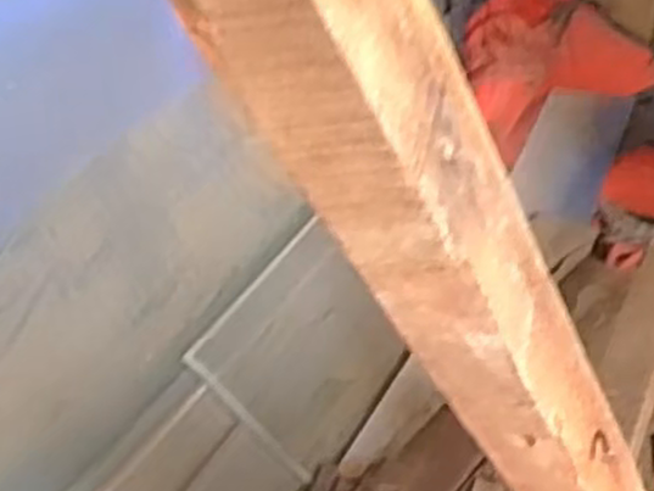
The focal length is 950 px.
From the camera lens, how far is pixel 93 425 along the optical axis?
4.452ft

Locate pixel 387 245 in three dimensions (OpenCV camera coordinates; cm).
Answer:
(2.0, 0.0, 30.7)

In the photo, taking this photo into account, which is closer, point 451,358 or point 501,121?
point 451,358

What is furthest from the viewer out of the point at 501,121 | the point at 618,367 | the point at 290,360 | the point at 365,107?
the point at 501,121

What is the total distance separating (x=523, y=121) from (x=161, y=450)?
48.56 inches

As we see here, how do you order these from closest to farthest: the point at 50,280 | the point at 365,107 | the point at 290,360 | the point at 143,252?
the point at 365,107 < the point at 50,280 < the point at 143,252 < the point at 290,360

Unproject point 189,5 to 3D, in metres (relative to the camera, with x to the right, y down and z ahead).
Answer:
(-0.033, -0.059, 0.241)

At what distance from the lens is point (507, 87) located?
2231mm

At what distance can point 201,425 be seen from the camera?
1433 millimetres

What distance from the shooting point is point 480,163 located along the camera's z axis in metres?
0.33

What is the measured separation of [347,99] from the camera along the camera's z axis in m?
0.25

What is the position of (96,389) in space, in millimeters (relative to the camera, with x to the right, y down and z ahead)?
(-313, 198, 1371)

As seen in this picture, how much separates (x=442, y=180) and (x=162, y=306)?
122.0cm

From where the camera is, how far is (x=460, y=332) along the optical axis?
341 mm

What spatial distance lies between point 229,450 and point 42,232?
1.352ft

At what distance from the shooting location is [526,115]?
2229 millimetres

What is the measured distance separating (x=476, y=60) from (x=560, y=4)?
25.6cm

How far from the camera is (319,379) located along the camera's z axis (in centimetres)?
160.4

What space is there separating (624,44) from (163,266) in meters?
1.44

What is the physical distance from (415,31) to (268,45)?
0.191ft

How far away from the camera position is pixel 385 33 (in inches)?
10.45

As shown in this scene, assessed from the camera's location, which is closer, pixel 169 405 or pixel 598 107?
pixel 169 405

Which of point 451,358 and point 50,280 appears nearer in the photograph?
point 451,358
